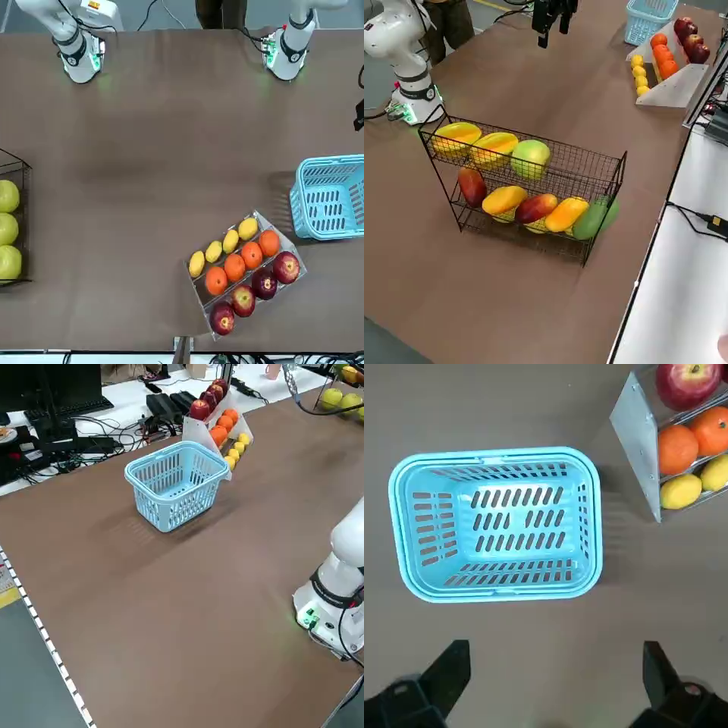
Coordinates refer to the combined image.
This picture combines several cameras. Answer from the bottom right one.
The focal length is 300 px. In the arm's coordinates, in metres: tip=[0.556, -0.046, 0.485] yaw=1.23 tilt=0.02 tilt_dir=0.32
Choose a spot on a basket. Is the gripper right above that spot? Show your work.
Basket: pixel (587, 515)
Going straight down, the gripper lands at: (571, 541)
Error right in the image ≈ 0.029 m
Error up in the image ≈ 0.059 m
Image right, in the arm's axes = (cos(yaw), sin(yaw)) = (cos(1.23), sin(1.23)) = (0.334, 0.942)
Image up, in the arm's axes = (-sin(yaw), cos(yaw)) = (-0.942, 0.334)
Move = error right * image right + error up * image up = 0.029 * (0.334, 0.942) + 0.059 * (-0.942, 0.334) = (-0.046, 0.047) m
Goal = tip + move = (0.556, -0.046) + (-0.046, 0.047) = (0.510, 0.001) m
Distance to move = sqrt((-0.046)^2 + 0.047^2) = 0.066 m
Lined up (within 0.02 m)? 0.066 >= 0.02, so no
